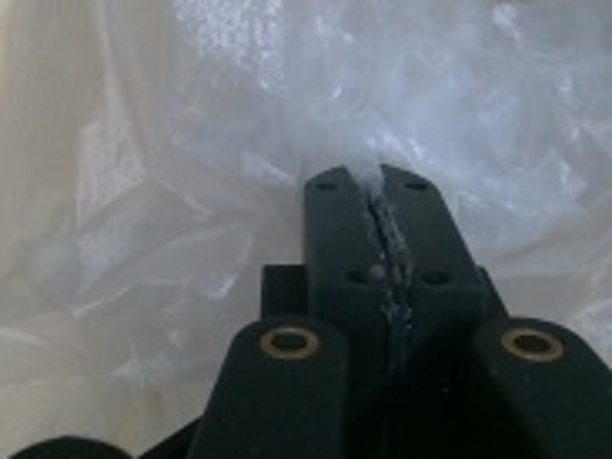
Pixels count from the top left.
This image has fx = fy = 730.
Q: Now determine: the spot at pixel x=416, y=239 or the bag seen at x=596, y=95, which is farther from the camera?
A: the bag seen at x=596, y=95
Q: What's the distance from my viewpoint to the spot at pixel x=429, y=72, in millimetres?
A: 117 millimetres
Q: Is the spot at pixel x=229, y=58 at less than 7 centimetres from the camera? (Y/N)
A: N
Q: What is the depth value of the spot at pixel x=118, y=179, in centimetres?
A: 12.5 centimetres
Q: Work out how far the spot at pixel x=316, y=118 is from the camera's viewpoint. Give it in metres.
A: 0.114 metres
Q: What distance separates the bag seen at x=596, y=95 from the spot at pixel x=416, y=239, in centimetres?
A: 5.0 centimetres
